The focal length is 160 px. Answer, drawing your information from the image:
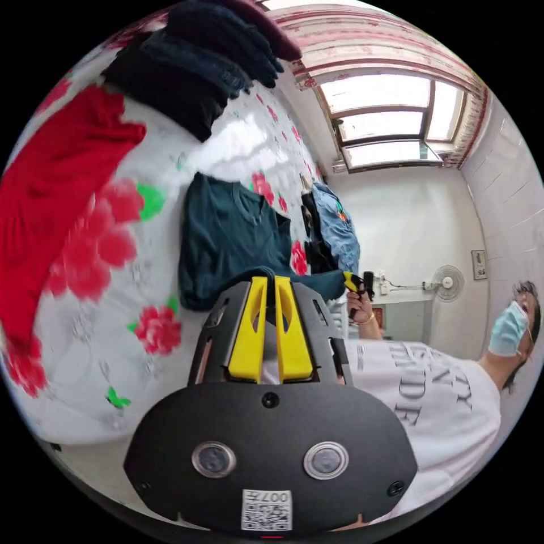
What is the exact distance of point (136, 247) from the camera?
0.626ft

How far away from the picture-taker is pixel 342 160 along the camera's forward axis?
1886mm

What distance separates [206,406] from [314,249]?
962 mm

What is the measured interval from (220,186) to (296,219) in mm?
586

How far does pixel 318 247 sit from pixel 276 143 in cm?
68.8

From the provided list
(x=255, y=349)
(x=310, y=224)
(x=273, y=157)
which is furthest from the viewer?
(x=310, y=224)

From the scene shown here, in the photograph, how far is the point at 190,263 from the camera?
0.879 ft

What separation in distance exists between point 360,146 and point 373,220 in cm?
119.1

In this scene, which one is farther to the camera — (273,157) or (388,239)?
(388,239)

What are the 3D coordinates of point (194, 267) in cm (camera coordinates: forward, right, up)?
(27.1, -14.5, 1.6)

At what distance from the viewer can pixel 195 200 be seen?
27.4 centimetres

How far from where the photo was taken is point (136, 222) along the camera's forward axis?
18.9 cm

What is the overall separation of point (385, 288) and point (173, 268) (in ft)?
8.59

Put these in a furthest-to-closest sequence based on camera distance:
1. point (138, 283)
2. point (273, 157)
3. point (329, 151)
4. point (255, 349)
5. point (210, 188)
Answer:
point (329, 151), point (273, 157), point (210, 188), point (138, 283), point (255, 349)

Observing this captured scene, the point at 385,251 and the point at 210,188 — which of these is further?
the point at 385,251

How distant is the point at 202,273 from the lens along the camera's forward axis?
0.28m

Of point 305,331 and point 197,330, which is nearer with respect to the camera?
point 305,331

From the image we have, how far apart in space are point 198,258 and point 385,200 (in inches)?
107.10

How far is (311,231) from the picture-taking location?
1.01 meters

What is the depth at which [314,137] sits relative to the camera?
1537mm

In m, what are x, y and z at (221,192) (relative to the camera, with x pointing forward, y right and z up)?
(0.337, -0.124, 0.198)

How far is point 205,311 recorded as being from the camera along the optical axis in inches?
11.53

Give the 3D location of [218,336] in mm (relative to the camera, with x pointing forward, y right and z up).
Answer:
(73, -28, -30)
